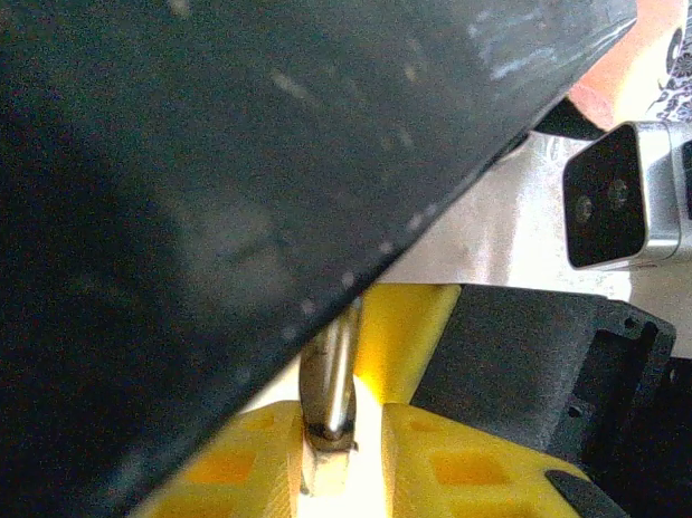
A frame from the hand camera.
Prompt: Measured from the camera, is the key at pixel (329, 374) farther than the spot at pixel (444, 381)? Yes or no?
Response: No

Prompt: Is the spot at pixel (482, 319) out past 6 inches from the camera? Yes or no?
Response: No

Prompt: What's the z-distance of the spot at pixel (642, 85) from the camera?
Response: 0.214 meters

